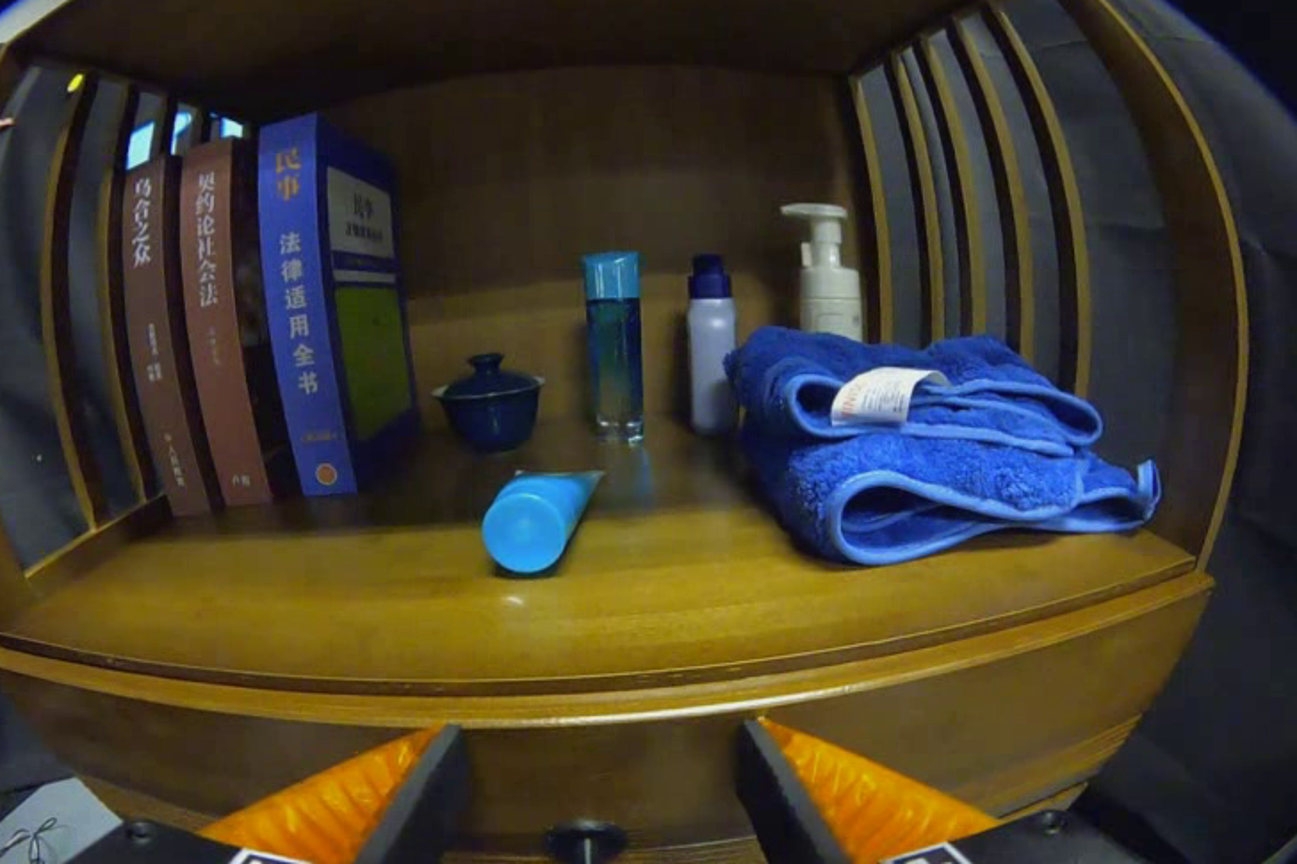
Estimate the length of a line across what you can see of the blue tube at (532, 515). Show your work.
Actual size ≈ 3.4 cm
Endpoints: (495, 499), (575, 534)
Apparent size = √((575 − 495)² + (534 − 499)²) = 87 px
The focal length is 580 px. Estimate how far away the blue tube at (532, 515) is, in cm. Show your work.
Distance = focal length × actual size / apparent size = 580 × 3.4 / 87 = 22.7 cm
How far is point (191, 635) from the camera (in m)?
0.178
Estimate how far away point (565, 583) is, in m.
0.216
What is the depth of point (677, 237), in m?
0.441
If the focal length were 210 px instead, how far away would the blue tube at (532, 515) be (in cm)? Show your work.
Distance = focal length × actual size / apparent size = 210 × 3.4 / 87 = 8.2 cm
